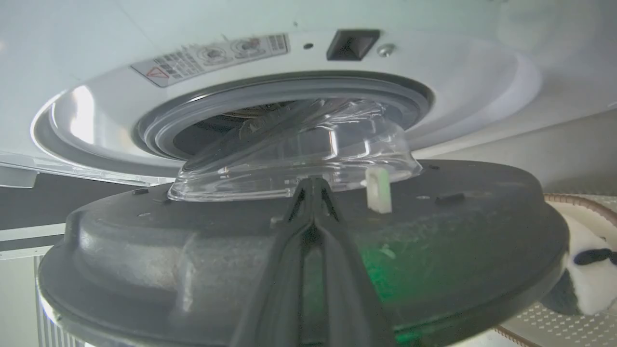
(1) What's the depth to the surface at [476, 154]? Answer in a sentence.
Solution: The estimated depth of the surface at [476, 154] from the camera is 549 mm.
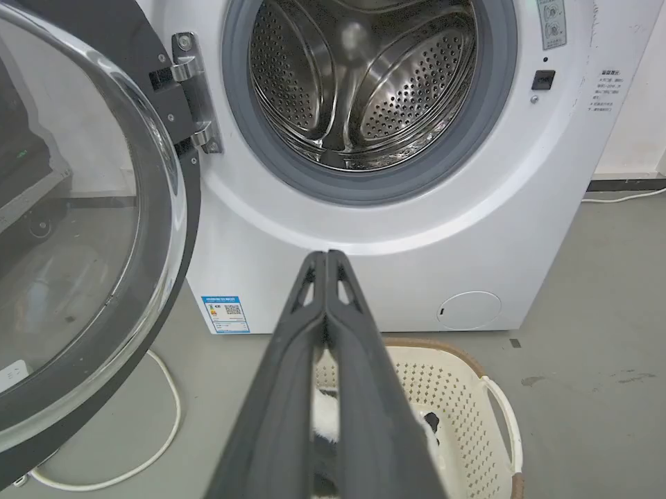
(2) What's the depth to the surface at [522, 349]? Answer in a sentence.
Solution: The estimated depth of the surface at [522, 349] from the camera is 647 mm.
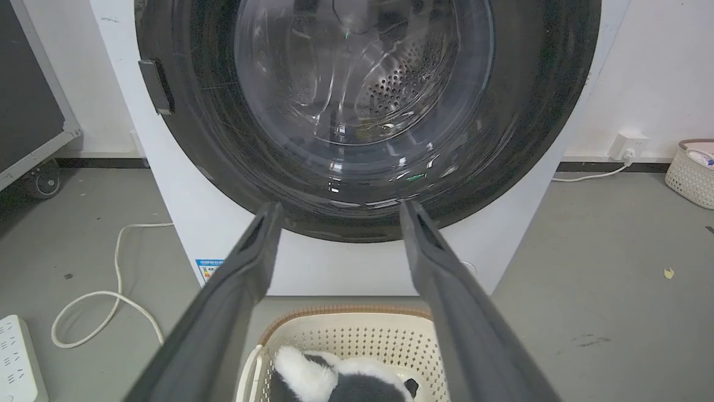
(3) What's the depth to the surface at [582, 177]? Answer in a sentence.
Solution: The estimated depth of the surface at [582, 177] from the camera is 1061 mm.
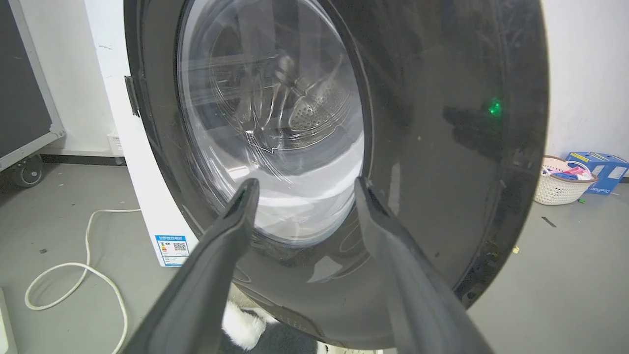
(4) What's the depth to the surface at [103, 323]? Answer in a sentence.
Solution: The estimated depth of the surface at [103, 323] from the camera is 500 mm.
